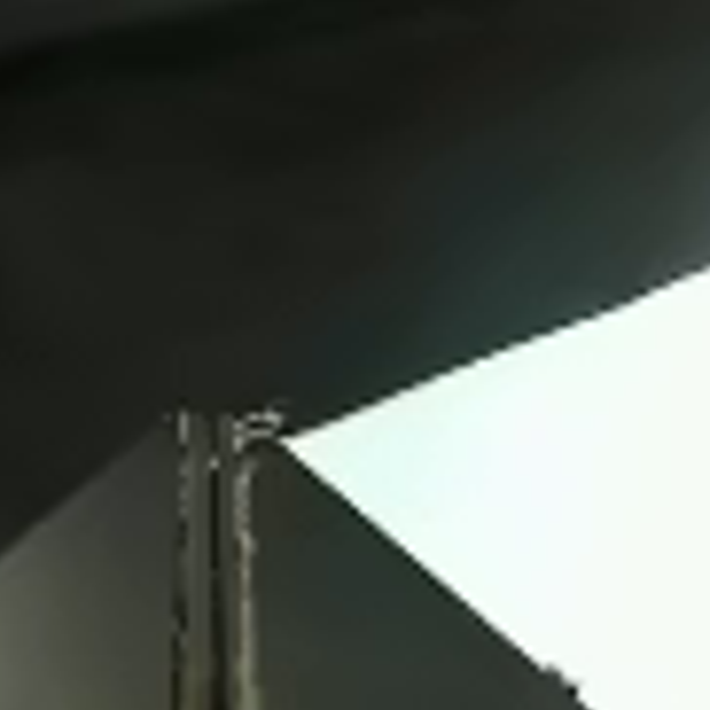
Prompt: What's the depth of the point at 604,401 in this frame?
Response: 47.9 cm.

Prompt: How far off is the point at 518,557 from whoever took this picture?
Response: 45.3 cm.

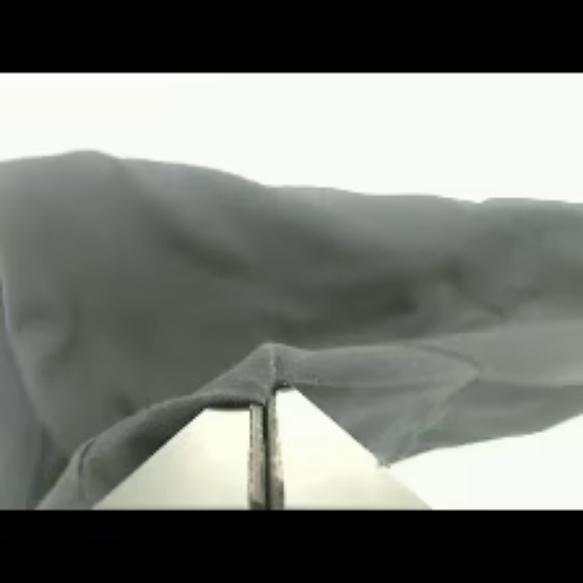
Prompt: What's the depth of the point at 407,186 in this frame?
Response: 38.1 cm.

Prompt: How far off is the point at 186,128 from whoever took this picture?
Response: 30.5 cm.

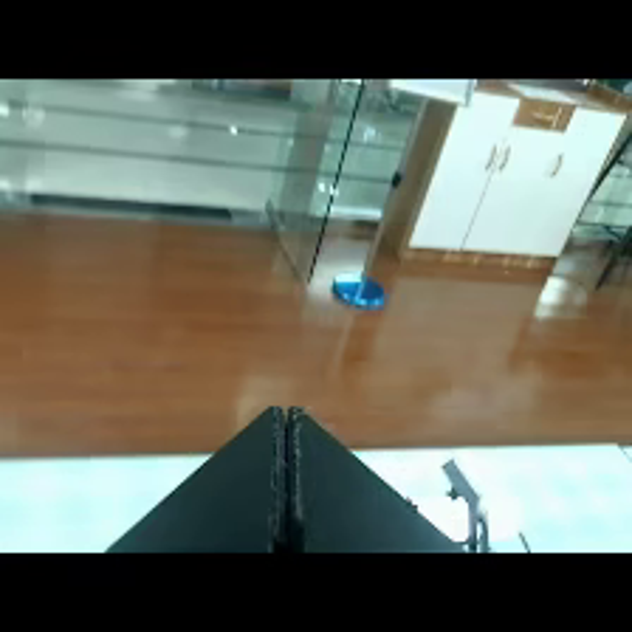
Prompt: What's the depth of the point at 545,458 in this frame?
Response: 103.7 cm.

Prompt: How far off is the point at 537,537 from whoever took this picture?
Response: 89.3 cm.

